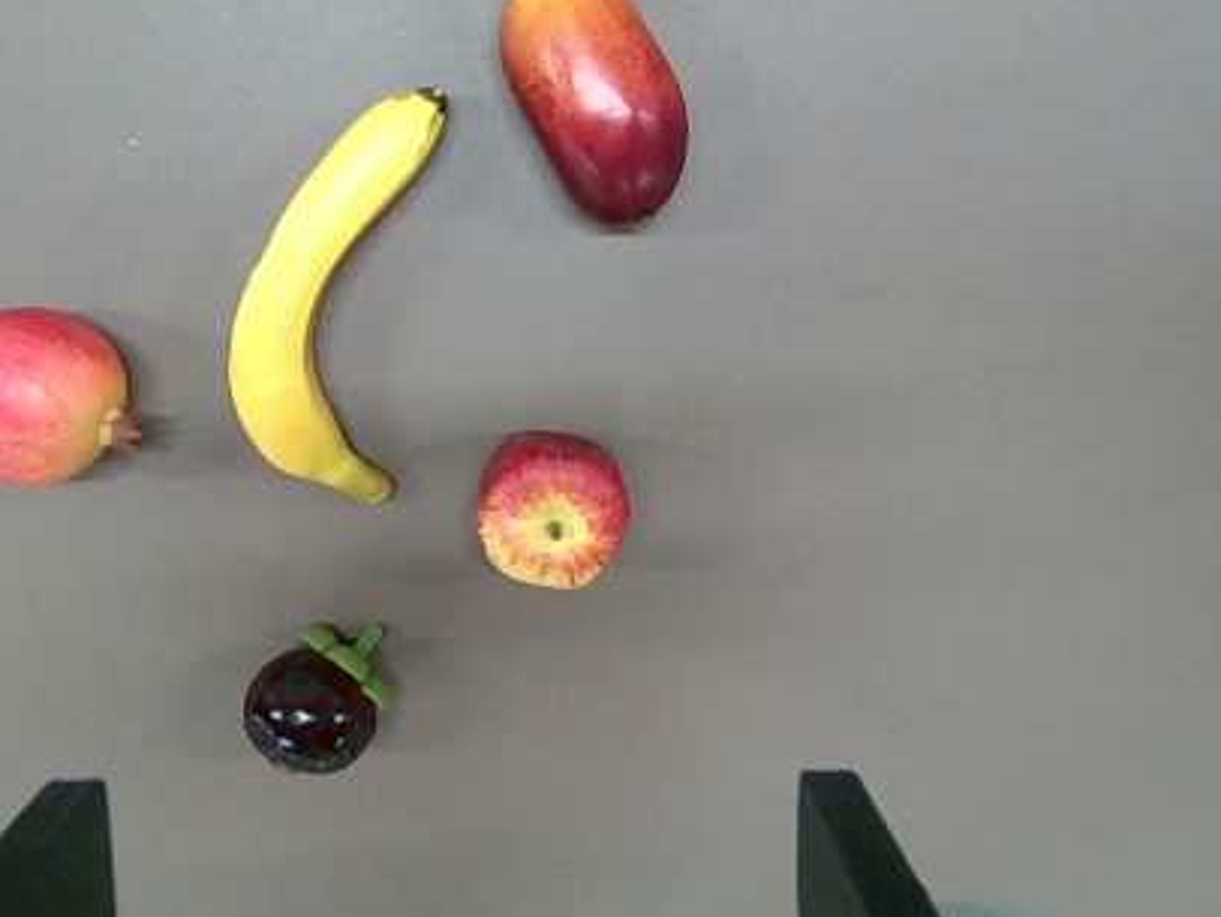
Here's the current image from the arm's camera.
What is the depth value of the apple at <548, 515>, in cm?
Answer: The camera is 49.8 centimeters from the apple at <548, 515>.
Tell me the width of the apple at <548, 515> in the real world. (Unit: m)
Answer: My estimate is 0.063 meters.
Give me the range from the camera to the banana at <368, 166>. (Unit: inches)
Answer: 19.4 inches.
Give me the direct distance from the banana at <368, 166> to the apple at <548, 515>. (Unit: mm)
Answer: Just about 167 millimeters.
